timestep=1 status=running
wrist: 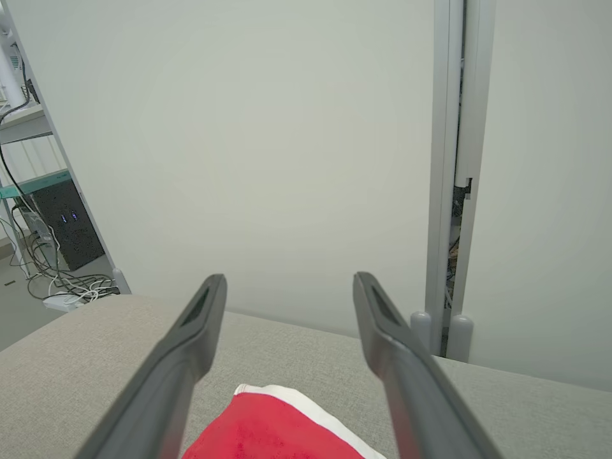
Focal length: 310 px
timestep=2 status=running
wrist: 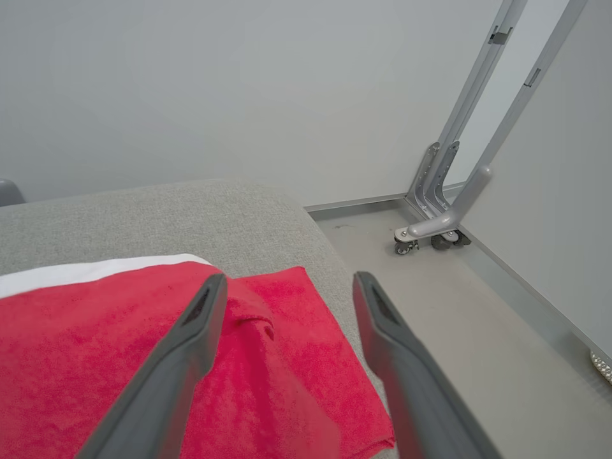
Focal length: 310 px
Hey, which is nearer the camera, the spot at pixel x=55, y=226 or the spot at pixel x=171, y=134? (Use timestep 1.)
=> Of the spot at pixel x=55, y=226 and the spot at pixel x=171, y=134, nearest the camera position is the spot at pixel x=171, y=134.
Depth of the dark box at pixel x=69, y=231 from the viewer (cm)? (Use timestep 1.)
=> The camera is separated from the dark box at pixel x=69, y=231 by 133.6 cm.
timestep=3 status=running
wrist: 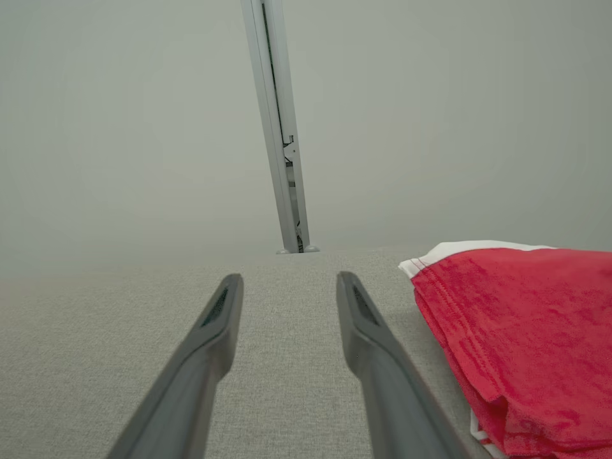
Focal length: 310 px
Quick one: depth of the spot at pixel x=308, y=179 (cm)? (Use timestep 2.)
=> The spot at pixel x=308, y=179 lies at roughly 79.3 cm from the camera.
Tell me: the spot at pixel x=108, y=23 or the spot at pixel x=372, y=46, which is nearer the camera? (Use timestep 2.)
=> In the depth comparison of the spot at pixel x=108, y=23 and the spot at pixel x=372, y=46, the closer one is the spot at pixel x=108, y=23.
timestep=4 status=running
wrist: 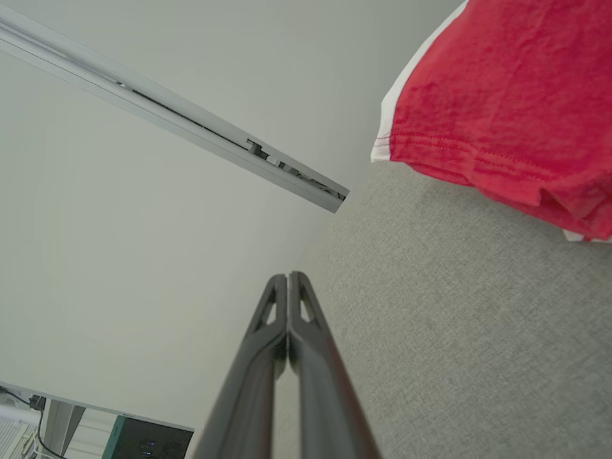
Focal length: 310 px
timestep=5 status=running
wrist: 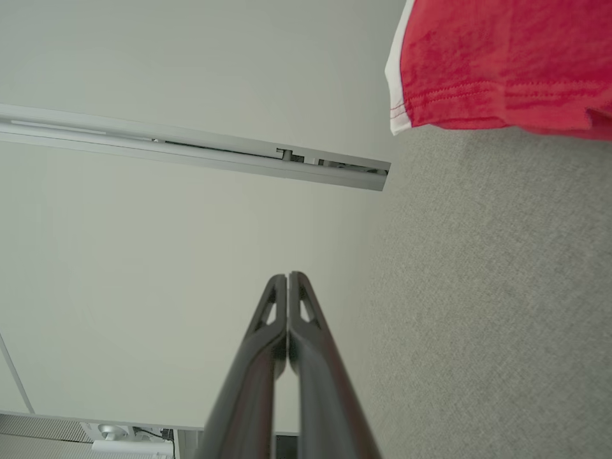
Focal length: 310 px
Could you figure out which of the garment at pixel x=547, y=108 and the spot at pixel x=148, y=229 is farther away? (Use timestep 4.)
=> Seen from the camera, of the garment at pixel x=547, y=108 and the spot at pixel x=148, y=229 the further one is the spot at pixel x=148, y=229.
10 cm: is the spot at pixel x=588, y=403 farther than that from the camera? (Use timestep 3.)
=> Yes.
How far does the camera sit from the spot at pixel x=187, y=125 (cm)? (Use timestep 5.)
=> The range from the camera to the spot at pixel x=187, y=125 is 57.1 cm.
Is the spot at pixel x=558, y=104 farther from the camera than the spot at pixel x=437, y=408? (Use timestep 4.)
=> No.
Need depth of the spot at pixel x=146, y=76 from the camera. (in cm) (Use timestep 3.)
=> Measured from the camera, the spot at pixel x=146, y=76 is 61.1 cm away.
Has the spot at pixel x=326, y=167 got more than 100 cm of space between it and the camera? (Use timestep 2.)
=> No.
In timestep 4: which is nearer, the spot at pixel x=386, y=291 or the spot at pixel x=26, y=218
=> Weighing the spot at pixel x=386, y=291 against the spot at pixel x=26, y=218 for camera distance, the nearer is the spot at pixel x=386, y=291.
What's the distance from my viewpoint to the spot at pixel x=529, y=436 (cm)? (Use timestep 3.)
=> From the lens, the spot at pixel x=529, y=436 is about 16.4 cm away.
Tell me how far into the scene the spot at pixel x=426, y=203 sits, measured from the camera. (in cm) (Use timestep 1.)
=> Seen from the camera, the spot at pixel x=426, y=203 lies at a depth of 53.8 cm.
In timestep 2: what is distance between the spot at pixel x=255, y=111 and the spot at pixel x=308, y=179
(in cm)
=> In the real scene, the spot at pixel x=255, y=111 and the spot at pixel x=308, y=179 are separated by 23.8 cm, point to point.
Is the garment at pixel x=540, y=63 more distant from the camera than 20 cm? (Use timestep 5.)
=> No.
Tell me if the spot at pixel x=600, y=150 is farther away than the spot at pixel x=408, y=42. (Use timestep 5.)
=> No.
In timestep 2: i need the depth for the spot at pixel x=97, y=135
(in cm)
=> The depth of the spot at pixel x=97, y=135 is 52.5 cm.
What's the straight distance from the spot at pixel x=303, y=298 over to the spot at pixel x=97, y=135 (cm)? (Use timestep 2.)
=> The distance of the spot at pixel x=303, y=298 from the spot at pixel x=97, y=135 is about 51.3 cm.
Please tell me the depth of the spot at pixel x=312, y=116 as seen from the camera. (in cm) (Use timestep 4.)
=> Relative to the camera, the spot at pixel x=312, y=116 sits at a depth of 64.6 cm.
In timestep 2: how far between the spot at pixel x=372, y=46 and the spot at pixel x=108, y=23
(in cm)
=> The segment joining the spot at pixel x=372, y=46 and the spot at pixel x=108, y=23 has a length of 45.3 cm.
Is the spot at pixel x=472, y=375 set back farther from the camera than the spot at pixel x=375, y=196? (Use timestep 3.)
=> No.
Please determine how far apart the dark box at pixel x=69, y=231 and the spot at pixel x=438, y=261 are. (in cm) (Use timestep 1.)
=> The dark box at pixel x=69, y=231 and the spot at pixel x=438, y=261 are 151.6 cm apart.
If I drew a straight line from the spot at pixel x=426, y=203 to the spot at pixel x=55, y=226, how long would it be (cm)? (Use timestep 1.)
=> distance from the spot at pixel x=426, y=203 to the spot at pixel x=55, y=226 is roughly 149.9 cm
